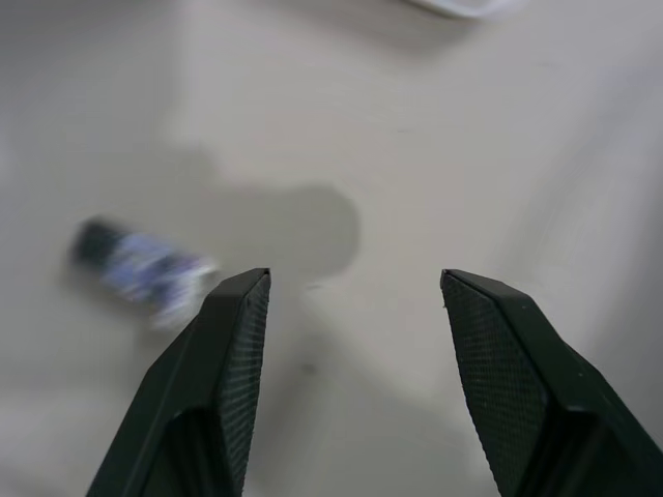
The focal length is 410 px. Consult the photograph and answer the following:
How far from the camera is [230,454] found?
2.52 inches

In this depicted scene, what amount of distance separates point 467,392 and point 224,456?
54 mm

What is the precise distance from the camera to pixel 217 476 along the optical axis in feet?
0.210

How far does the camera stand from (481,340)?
0.267ft

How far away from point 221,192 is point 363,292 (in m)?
0.063

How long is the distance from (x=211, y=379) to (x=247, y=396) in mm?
15

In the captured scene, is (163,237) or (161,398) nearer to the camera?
(161,398)

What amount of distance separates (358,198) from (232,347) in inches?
3.77

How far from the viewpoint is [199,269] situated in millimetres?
143

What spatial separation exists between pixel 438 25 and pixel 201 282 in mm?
130

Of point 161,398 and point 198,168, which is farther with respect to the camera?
point 198,168

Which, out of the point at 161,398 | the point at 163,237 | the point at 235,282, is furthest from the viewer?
the point at 163,237

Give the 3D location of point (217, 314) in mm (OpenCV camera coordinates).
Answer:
(-21, 12, 73)

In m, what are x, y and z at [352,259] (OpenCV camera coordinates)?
(0.008, 0.003, 0.151)

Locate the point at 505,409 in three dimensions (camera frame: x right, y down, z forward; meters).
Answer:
(0.030, 0.028, 0.071)

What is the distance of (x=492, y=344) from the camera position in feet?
0.248

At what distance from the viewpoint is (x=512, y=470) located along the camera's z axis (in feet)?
0.222

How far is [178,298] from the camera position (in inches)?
5.52

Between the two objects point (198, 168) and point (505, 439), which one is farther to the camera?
point (198, 168)

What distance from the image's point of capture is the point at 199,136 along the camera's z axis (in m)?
0.150

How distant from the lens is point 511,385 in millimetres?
69

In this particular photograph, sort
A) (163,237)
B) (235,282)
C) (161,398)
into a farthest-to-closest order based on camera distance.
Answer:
1. (163,237)
2. (235,282)
3. (161,398)
